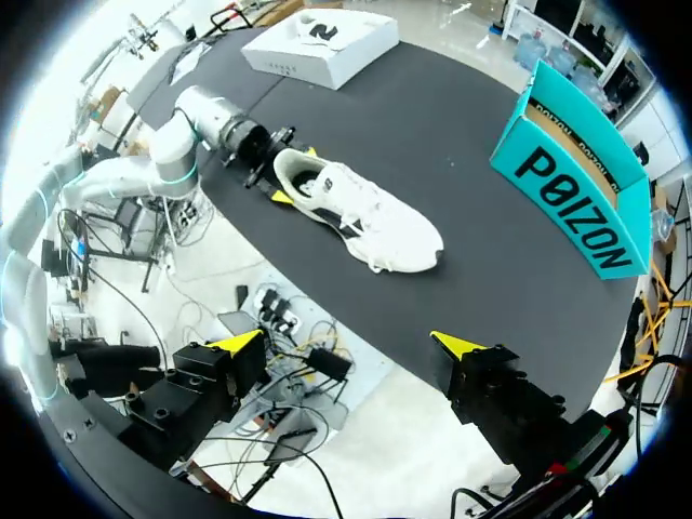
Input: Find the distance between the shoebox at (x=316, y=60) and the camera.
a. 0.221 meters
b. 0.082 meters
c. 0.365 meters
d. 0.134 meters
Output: c
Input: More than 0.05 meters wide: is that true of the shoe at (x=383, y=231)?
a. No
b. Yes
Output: b
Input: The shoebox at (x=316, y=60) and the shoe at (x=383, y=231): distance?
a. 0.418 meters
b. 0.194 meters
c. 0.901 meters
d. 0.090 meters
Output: a
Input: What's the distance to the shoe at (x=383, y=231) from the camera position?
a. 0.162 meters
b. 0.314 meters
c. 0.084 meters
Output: b
